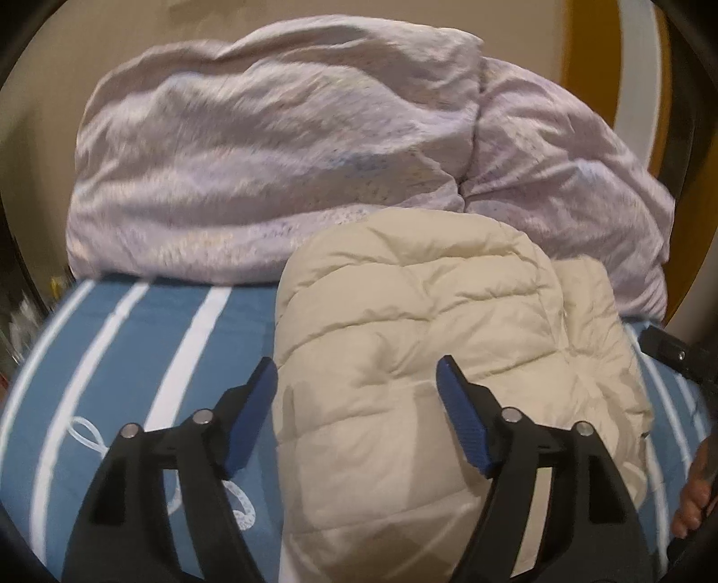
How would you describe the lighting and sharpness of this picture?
The lighting is dim and warm, and the picture is a little soft and grainy.
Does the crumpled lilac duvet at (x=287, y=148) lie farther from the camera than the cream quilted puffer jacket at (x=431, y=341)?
yes
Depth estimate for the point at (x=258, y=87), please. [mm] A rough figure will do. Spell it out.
two hundred twenty-one millimetres
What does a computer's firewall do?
Blocks unwanted network traffic
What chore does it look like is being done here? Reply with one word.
Folding
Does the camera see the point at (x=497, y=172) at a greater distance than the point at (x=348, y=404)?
yes
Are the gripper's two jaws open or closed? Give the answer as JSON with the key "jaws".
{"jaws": "open"}
